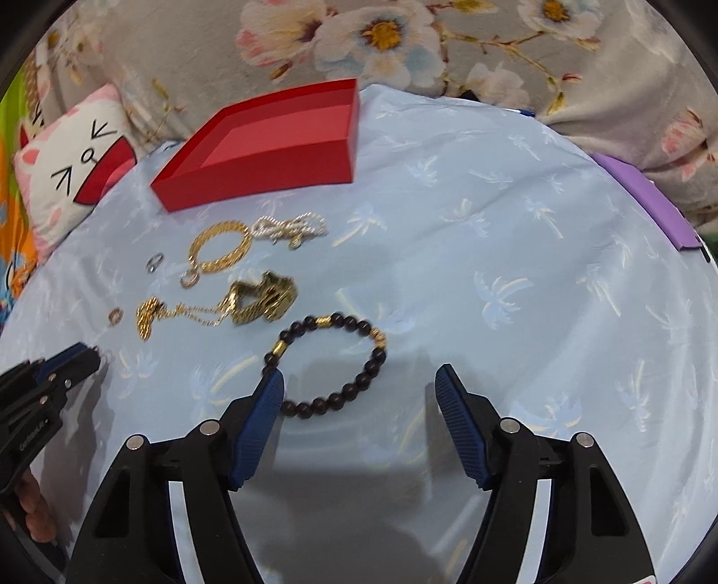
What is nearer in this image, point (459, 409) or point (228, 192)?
point (459, 409)

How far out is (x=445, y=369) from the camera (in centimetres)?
10.8

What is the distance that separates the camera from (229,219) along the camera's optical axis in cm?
24.0

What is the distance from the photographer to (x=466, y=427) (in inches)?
3.06

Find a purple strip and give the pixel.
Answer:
[646, 202]

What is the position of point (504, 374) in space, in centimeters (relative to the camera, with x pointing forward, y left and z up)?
(12.9, -7.5, -3.8)

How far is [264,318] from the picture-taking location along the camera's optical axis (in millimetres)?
165

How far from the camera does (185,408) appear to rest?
12.9cm

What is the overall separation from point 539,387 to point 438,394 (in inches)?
2.46

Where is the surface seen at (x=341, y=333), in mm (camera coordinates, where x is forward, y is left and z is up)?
(154, 11, -17)

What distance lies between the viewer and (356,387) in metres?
0.130

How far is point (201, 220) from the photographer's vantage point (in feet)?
0.815

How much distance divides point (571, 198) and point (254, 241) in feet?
1.104

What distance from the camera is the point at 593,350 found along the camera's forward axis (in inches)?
5.03

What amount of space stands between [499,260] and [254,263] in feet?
0.591

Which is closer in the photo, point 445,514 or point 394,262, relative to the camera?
point 445,514

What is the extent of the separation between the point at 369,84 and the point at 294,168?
322 mm

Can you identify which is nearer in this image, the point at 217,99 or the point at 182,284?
the point at 182,284

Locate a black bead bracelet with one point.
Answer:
(330, 364)
